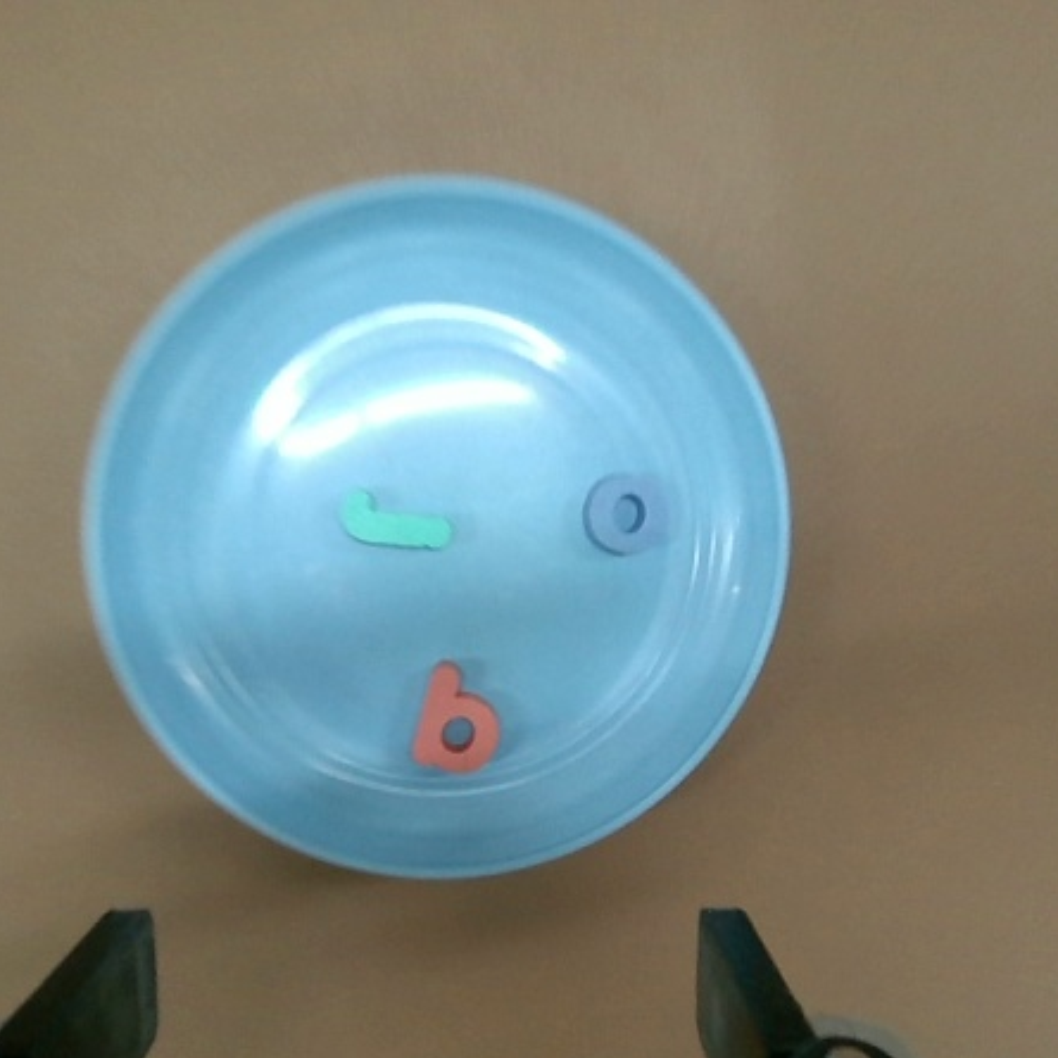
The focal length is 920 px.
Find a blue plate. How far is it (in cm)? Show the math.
Position in the image: (436, 500)
Opposite edges: (86, 527), (788, 527)
Apparent size = 788 - 86 = 702 px
Real size ≈ 19.6 cm
Distance from the camera = focal length × real size / apparent size = 920 × 19.6 / 702 = 25.7 cm
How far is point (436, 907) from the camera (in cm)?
29.8
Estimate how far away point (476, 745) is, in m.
0.282
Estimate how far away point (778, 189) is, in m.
0.281
